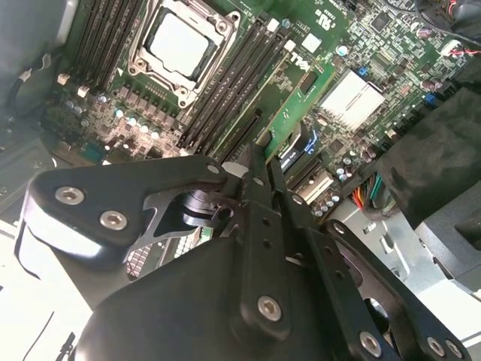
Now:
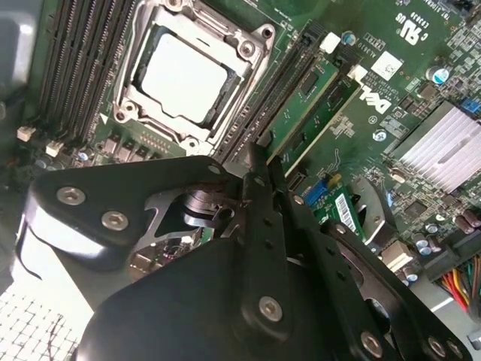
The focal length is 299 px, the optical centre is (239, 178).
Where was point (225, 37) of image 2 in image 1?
[207, 18]
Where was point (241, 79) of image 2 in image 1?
[218, 47]
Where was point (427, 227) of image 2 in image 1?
[344, 160]
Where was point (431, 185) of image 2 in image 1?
[345, 128]
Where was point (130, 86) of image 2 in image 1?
[142, 48]
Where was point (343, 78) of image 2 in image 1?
[282, 49]
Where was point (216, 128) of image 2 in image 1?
[200, 81]
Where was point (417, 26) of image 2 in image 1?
[328, 18]
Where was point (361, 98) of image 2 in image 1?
[296, 64]
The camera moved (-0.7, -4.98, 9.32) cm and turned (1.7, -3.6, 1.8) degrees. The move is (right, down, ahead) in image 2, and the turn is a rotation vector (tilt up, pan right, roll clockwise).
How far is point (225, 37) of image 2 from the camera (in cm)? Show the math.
Same point in image 1: (207, 18)
Lens distortion: small
With the camera's turn undone = (207, 18) rotated by (-1.7, 3.6, -1.8) degrees = (221, 31)
Disparity in y = 31 − 37 = -6 px, too small to triangulate
Depth ≈ 16.4 cm
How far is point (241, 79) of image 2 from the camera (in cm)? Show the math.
Same point in image 1: (218, 47)
Lens distortion: small
With the camera's turn undone = (218, 47) rotated by (-1.7, 3.6, -1.8) degrees = (233, 58)
Disparity in y = 58 − 79 = -21 px
Pixels from centre = 58 − 178 = -120 px
Depth = (focal length × move down − pixels from centre × move ahead) ÷ disparity = (299 × (-4.98) − (-120) × 9.32) ÷ (-21) = (-1489.02 − (-1118.4)) ÷ (-21) = -370.62 ÷ (-21) = 17.6 cm
